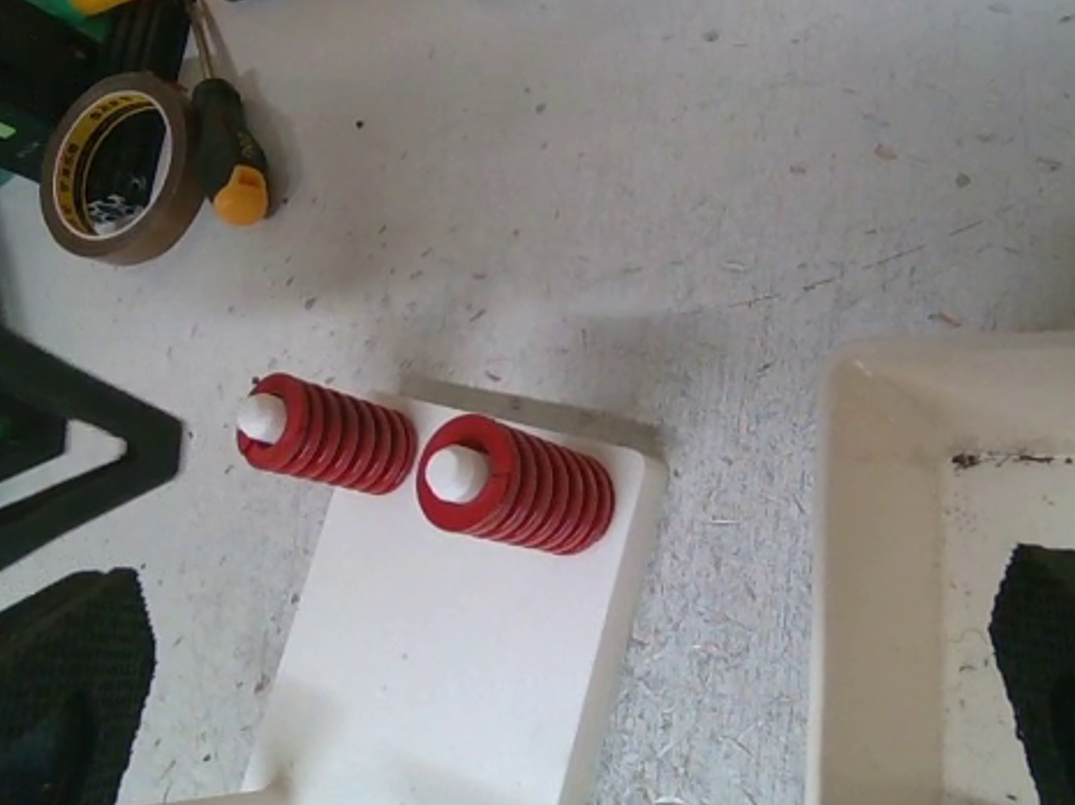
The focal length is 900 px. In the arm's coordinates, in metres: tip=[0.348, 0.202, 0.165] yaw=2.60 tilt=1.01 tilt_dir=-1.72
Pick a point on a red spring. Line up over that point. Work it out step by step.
Red spring: pixel (544, 496)
Spot straight below the gripper: (802, 644)
Gap right in the image ≈ -0.071 m
Gap up in the image ≈ 0.039 m
Image right, in the arm's axes = (cos(yaw), sin(yaw)) = (cos(2.60), sin(2.60)) = (-0.857, 0.516)
Image up, in the arm's axes = (-sin(yaw), cos(yaw)) = (-0.516, -0.857)
Move = gap right × image right + gap up × image up = -0.071 × (-0.857, 0.516) + 0.039 × (-0.516, -0.857) = (0.041, -0.070) m
Target = tip + move = (0.348, 0.202) + (0.041, -0.070) = (0.389, 0.132) m
Distance to move = √(0.041² + (-0.070)²) = 0.081 m
Already lined up (within 0.02 m)? 0.081 ≥ 0.02, so no
